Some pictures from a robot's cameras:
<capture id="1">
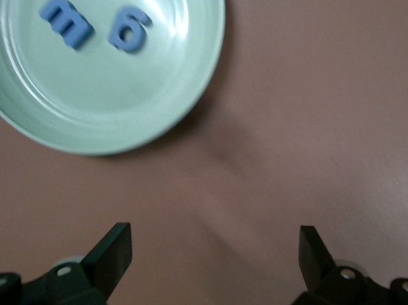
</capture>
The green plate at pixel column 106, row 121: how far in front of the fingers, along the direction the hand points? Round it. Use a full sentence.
Looking down the gripper's axis, the fingertips are behind the green plate at pixel column 106, row 121 by 3 inches.

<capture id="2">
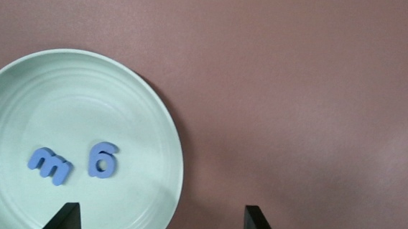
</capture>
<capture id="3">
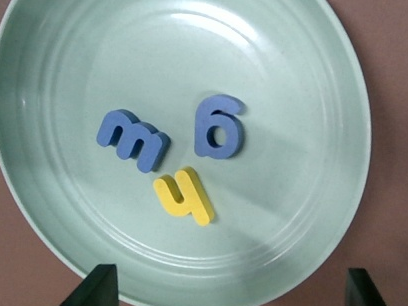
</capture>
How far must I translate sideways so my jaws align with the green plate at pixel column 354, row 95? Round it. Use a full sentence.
To be in line with the green plate at pixel column 354, row 95, the fingertips should slide 2 inches right.

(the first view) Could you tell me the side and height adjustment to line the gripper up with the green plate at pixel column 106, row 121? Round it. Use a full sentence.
The lateral and vertical move bringing the gripper in line with the green plate at pixel column 106, row 121 is 4 inches left and 3 inches up.

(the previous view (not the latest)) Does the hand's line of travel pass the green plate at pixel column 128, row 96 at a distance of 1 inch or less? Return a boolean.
False

